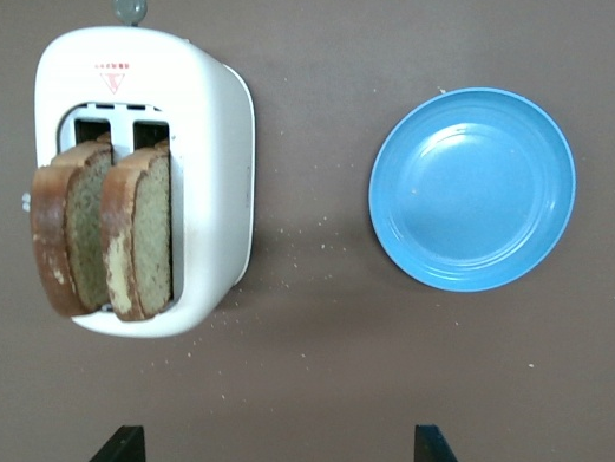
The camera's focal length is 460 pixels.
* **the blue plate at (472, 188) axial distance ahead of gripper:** 309 mm
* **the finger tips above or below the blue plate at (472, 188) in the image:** Below
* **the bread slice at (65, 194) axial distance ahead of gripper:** 99 mm
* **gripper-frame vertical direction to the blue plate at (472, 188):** Up
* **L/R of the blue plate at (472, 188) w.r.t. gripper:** Right
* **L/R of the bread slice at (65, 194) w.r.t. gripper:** Left
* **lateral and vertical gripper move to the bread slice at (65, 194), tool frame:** Left by 127 mm / up by 92 mm
